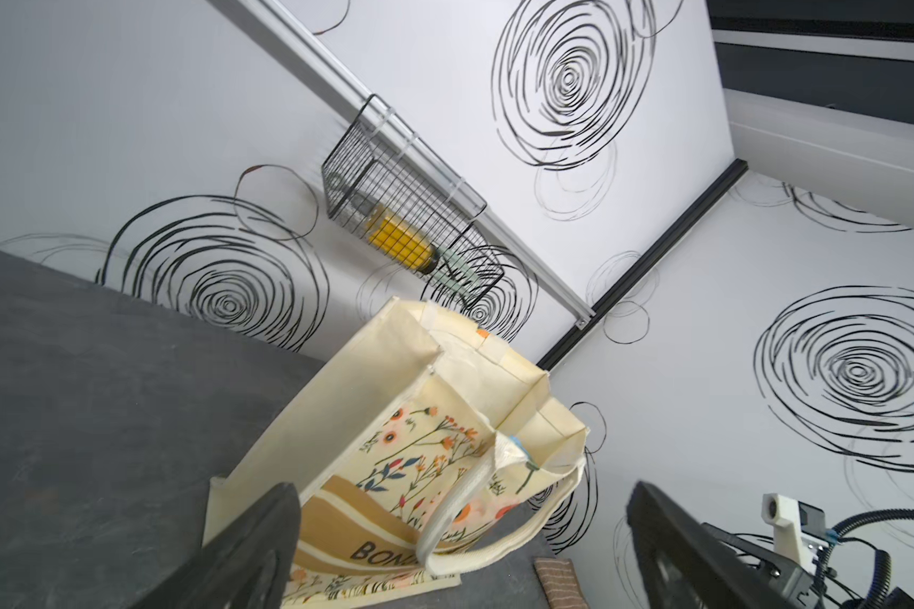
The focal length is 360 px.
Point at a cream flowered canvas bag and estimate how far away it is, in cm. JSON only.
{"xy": [424, 431], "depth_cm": 30.1}
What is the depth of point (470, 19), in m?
0.525
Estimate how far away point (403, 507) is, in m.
0.322
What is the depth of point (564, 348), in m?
1.031
